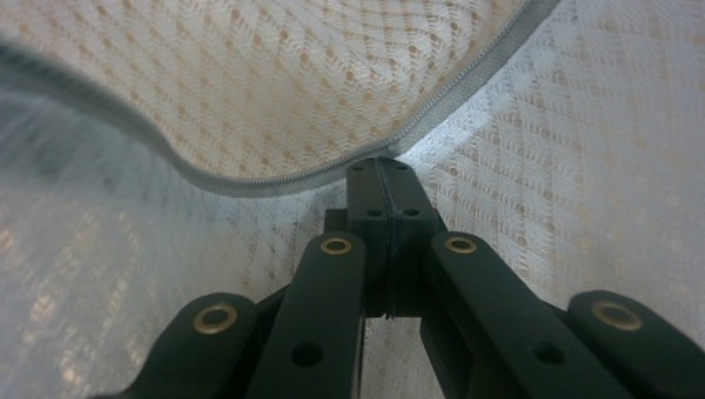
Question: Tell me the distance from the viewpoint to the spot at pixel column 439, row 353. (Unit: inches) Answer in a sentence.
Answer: The camera is separated from the spot at pixel column 439, row 353 by 2.9 in.

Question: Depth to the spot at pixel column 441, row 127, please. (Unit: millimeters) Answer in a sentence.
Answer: The distance from the camera to the spot at pixel column 441, row 127 is 132 mm.

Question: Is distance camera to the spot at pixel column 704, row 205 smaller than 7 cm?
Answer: nope

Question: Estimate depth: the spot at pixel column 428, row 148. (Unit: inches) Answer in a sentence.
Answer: Looking through the camera, the spot at pixel column 428, row 148 is about 5.2 in away.

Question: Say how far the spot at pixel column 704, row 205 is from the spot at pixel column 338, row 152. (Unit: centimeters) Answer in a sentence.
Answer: Going straight from the spot at pixel column 704, row 205 to the spot at pixel column 338, row 152 covers 12.0 cm.

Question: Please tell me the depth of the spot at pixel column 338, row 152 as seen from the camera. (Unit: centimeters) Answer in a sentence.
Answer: From the viewpoint of this photo, the spot at pixel column 338, row 152 is 13.1 cm away.

